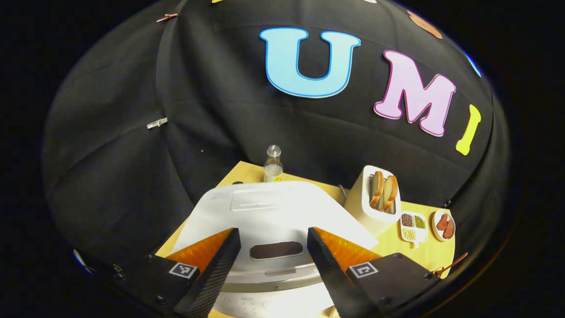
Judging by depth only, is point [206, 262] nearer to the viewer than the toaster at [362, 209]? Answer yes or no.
Yes
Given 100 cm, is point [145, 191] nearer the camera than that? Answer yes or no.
Yes
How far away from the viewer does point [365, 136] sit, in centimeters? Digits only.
51.4
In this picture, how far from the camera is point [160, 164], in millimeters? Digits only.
633
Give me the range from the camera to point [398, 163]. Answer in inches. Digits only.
20.7
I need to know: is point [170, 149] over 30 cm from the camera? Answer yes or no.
Yes
